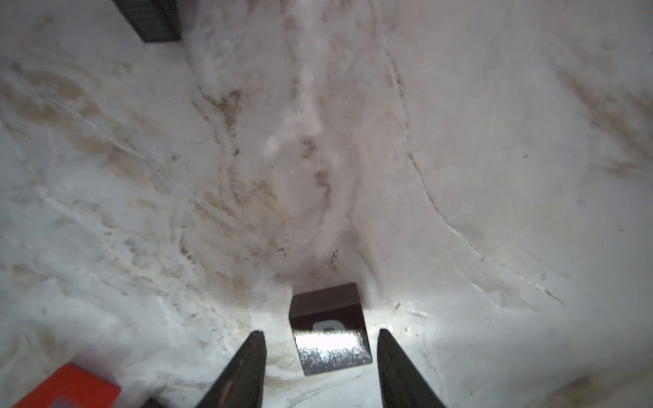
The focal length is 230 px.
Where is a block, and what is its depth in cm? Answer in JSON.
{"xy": [325, 315], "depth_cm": 8.9}
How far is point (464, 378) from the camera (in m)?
0.113
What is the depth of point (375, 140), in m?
0.089
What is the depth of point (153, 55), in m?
0.082
